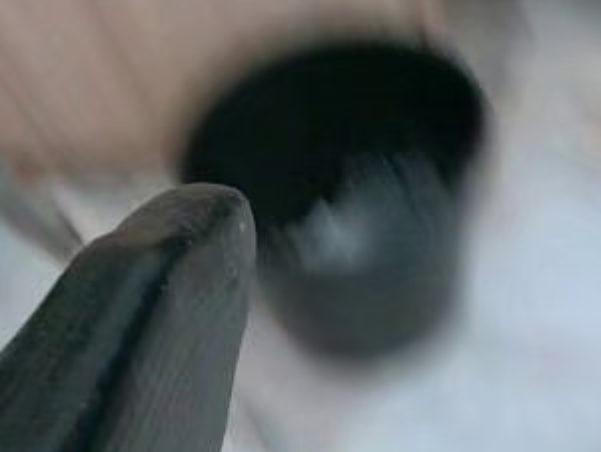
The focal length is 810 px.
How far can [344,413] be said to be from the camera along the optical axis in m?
0.861

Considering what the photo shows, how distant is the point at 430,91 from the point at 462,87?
51mm

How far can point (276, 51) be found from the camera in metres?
0.833

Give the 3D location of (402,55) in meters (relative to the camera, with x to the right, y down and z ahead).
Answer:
(0.103, -0.173, 0.816)

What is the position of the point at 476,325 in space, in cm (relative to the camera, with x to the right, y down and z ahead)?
(19.4, 10.9, 88.5)

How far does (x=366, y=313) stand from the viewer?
30.24 inches

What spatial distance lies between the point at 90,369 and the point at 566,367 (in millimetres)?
840

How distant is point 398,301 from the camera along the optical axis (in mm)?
761

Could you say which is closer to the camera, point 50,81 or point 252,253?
point 252,253

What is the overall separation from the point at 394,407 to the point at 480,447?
10.0 centimetres

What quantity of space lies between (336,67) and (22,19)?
0.328 metres

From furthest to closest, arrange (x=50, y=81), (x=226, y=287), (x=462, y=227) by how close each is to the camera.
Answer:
(x=50, y=81)
(x=462, y=227)
(x=226, y=287)

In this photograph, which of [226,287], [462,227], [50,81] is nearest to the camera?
[226,287]

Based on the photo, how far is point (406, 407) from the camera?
850mm

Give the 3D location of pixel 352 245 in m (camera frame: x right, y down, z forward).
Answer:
(0.058, 0.020, 0.913)

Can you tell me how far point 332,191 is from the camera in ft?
3.098

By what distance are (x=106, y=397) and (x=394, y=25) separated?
82.5cm

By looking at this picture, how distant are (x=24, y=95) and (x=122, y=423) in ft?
3.183

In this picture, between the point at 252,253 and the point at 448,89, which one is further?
the point at 448,89

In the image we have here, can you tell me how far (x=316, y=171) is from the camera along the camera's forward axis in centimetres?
93.2

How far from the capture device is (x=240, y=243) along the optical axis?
0.098m

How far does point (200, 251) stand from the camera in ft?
0.268
